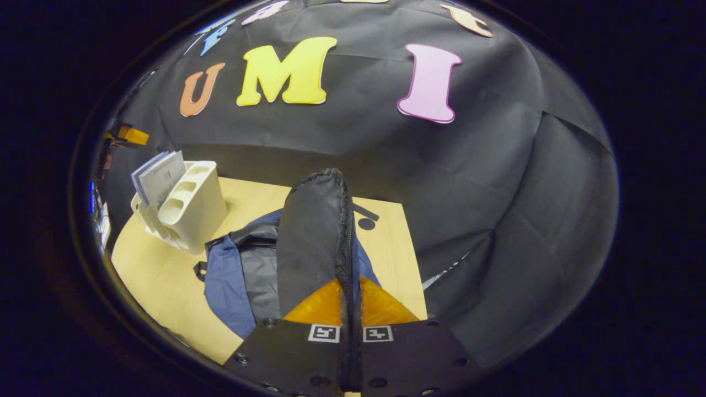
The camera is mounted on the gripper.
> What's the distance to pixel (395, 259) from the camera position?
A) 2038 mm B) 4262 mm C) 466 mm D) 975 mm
C
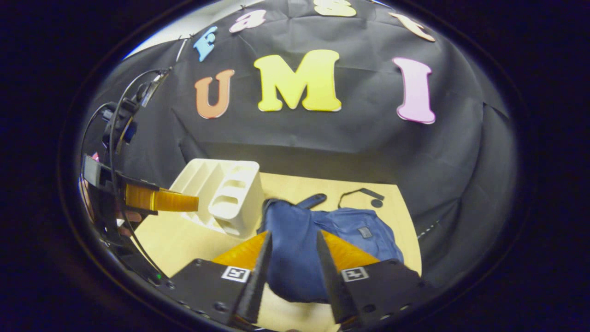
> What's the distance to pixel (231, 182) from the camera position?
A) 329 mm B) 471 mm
B
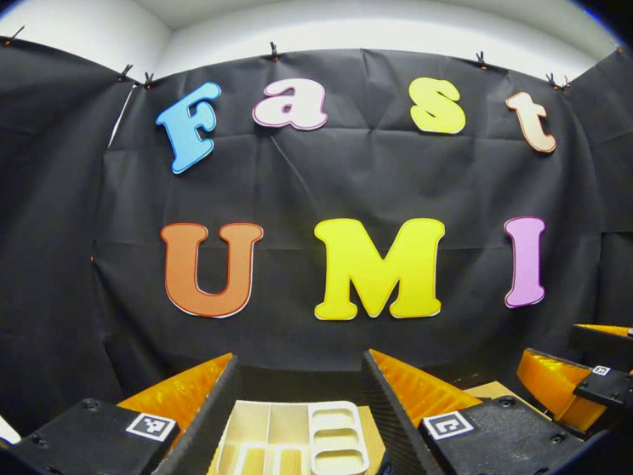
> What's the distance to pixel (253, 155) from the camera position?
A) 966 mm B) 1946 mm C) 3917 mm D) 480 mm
D
